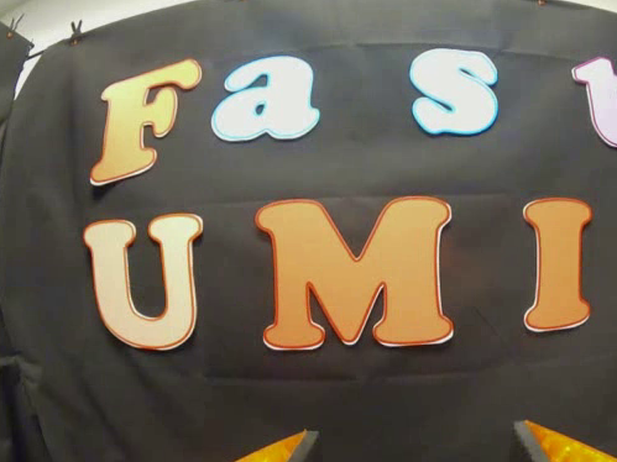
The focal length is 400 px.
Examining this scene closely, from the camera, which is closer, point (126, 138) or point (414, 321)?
point (414, 321)

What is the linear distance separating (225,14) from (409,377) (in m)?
1.035

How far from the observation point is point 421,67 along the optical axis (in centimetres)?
74.8

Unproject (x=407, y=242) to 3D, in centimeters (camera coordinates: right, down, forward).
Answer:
(17.7, 2.4, 70.1)

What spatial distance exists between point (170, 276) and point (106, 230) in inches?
8.17

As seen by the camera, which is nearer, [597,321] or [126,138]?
[597,321]

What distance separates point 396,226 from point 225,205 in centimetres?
33.1

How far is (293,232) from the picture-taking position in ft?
2.419

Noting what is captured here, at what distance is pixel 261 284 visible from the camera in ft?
2.435

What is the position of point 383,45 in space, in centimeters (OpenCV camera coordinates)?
(13.4, -46.6, 76.6)

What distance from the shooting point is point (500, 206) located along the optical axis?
0.686 metres

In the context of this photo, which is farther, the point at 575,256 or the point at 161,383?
the point at 161,383

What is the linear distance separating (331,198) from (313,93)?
0.852 feet

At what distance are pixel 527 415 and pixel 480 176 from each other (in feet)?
1.864

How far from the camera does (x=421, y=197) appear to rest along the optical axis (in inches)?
27.96

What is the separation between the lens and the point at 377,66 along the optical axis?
761 mm

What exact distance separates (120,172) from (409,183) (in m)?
0.629

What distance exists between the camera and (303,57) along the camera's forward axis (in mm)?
788

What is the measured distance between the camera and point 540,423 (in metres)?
0.619

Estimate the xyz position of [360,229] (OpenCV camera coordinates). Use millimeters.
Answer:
(94, -4, 721)

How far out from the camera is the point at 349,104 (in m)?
0.759
